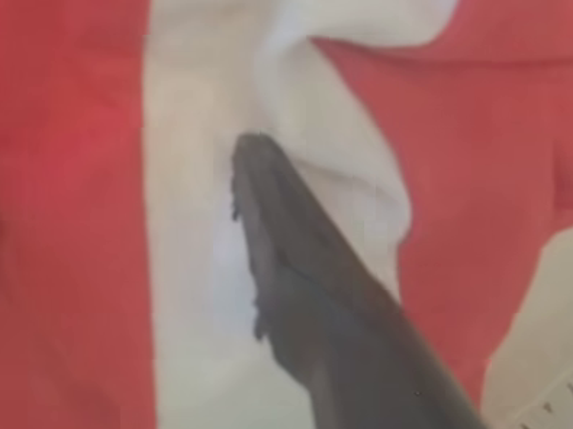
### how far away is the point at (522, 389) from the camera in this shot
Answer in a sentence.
Seen from the camera, the point at (522, 389) lies at a depth of 16.6 cm.

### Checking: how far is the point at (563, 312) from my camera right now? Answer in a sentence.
Along the camera's viewing axis, the point at (563, 312) is 16.1 cm out.

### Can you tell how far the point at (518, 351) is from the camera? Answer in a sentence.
The point at (518, 351) lies at roughly 16.3 cm from the camera.

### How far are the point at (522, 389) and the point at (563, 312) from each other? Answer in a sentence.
In the real scene, the point at (522, 389) and the point at (563, 312) are separated by 1.8 cm, point to point.

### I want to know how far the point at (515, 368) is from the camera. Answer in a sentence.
From where the picture was taken, the point at (515, 368) is about 16.4 cm away.

